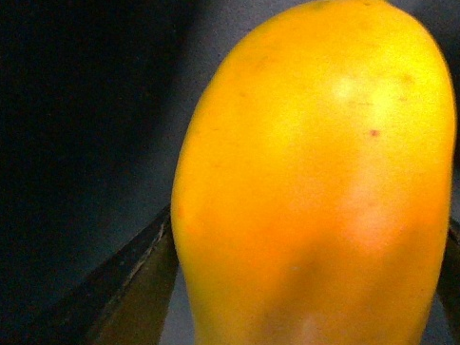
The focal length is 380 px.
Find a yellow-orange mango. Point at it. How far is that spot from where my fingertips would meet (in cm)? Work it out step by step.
Where the fingertips would meet: pixel (301, 219), depth ≈ 10.0 cm
Yellow-orange mango: pixel (319, 178), depth ≈ 6.5 cm
Forward = object depth - fingertip depth = 6.5 - 10.0 = -3.5 cm
Right of the fingertips ≈ 0.0 cm
Down from the fingertips ≈ -1.5 cm
Straight-line distance = sqrt(forward^2 + right^2 + down^2) = sqrt((-3.5)^2 + 0.0^2 + (-1.5)^2) = 3.8 cm
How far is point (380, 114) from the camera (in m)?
0.066
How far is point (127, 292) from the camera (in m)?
0.068
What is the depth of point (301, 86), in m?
0.067
